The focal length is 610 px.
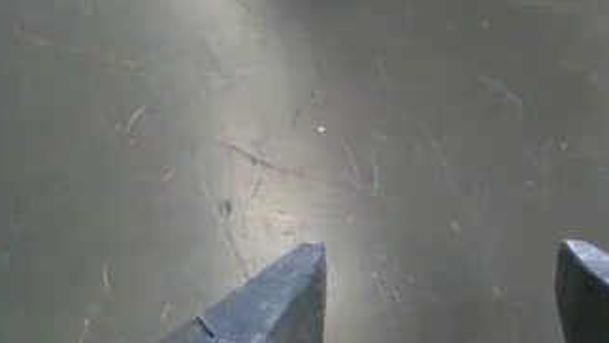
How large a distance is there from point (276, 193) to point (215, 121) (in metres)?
0.042

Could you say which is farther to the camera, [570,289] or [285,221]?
[285,221]

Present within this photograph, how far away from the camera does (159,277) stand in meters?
0.267

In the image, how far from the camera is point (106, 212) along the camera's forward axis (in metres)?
0.277

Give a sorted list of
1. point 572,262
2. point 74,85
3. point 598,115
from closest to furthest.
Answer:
1. point 572,262
2. point 598,115
3. point 74,85

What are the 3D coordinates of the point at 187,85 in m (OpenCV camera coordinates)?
(-0.050, -0.038, 0.284)

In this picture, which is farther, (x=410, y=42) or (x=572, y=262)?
(x=410, y=42)

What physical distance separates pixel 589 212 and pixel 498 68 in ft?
0.237

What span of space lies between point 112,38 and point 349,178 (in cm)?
12.7

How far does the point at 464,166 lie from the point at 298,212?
0.236 ft

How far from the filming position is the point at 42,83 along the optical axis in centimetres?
29.7

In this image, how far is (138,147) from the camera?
28.1 centimetres

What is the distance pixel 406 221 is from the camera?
0.252m

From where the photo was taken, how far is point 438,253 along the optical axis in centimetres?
24.6

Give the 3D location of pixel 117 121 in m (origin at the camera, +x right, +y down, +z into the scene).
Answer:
(-0.080, -0.022, 0.286)

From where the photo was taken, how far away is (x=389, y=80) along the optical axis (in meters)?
0.267

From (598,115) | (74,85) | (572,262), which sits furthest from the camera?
(74,85)

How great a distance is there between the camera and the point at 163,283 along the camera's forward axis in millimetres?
266

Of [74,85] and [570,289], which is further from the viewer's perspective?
[74,85]

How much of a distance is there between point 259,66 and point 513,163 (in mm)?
119

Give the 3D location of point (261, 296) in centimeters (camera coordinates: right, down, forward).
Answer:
(-0.5, 1.7, 8.5)

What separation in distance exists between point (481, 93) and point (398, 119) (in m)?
0.038

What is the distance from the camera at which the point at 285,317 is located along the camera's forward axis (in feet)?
0.263
